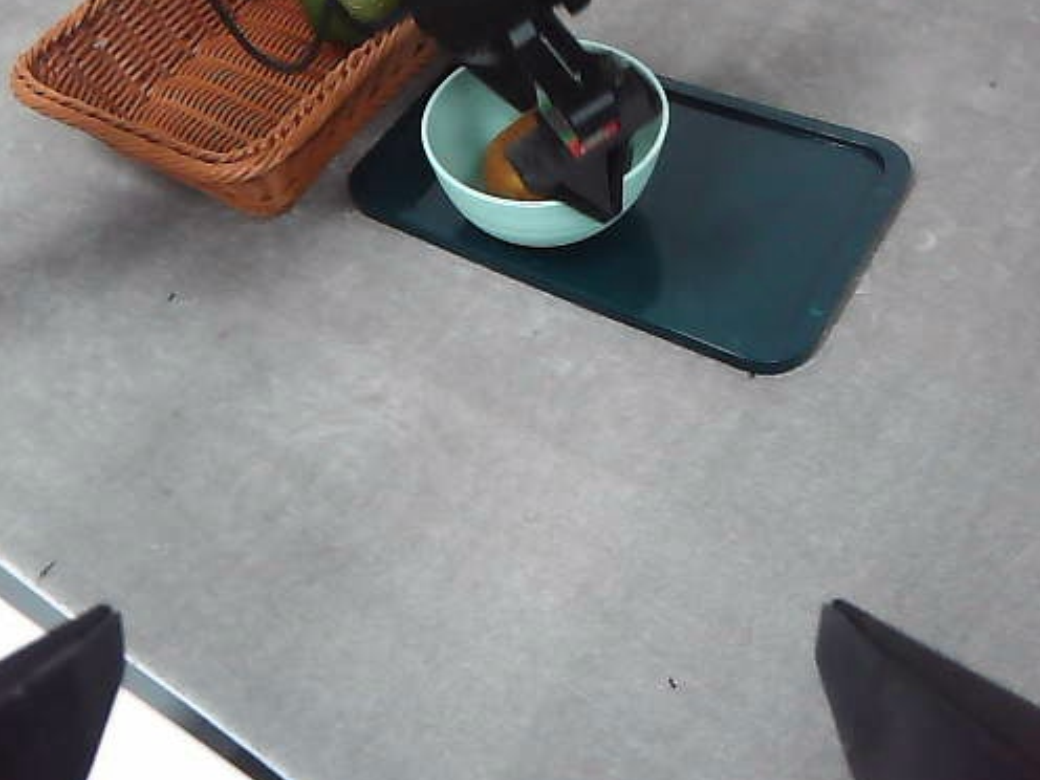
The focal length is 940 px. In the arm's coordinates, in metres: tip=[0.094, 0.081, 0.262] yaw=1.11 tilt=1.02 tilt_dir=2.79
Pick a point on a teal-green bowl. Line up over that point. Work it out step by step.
Teal-green bowl: at (464, 114)
Going straight down, the gripper lands: below the image
Error right in the image ≈ -0.035 m
Error up in the image ≈ 0.363 m
Image right, in the arm's axes = (cos(yaw), sin(yaw)) = (cos(1.11), sin(1.11)) = (0.445, 0.896)
Image up, in the arm's axes = (-sin(yaw), cos(yaw)) = (-0.896, 0.445)
Move = error right × image right + error up × image up = -0.035 × (0.445, 0.896) + 0.363 × (-0.896, 0.445) = (-0.341, 0.130) m
Goal = tip + move = (0.094, 0.081) + (-0.341, 0.130) = (-0.247, 0.211) m
Distance to move = √((-0.341)² + 0.130²) = 0.365 m
Already lined up (within 0.02 m)? 0.365 ≥ 0.02, so no
